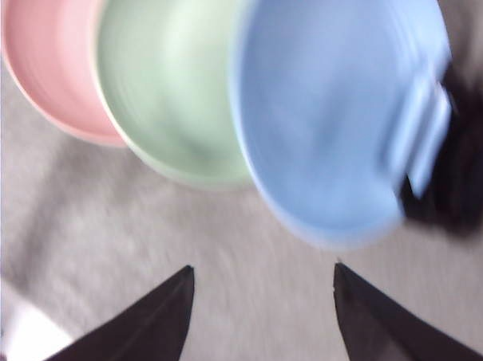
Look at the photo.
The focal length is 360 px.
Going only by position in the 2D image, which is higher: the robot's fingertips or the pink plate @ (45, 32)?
In the 2D image, the pink plate @ (45, 32) appears higher than the robot's fingertips.

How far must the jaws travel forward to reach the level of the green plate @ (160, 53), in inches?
The green plate @ (160, 53) is 9.3 in ahead.

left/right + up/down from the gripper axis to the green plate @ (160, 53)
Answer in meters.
It's 0.089 m to the left and 0.069 m up in the gripper's frame.

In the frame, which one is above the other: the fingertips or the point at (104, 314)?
The fingertips appear above the point at (104, 314) in the frame.

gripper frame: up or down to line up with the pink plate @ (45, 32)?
For pointing at the pink plate @ (45, 32), the required vertical shift in the gripper frame is up.

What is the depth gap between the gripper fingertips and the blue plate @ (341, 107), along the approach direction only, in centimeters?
Around 16.3 cm to go.

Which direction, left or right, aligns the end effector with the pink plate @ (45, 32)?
Looks like left.

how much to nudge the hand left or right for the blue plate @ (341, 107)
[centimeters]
Probably 5.7 cm to the right.

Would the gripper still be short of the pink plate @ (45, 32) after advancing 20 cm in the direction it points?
yes

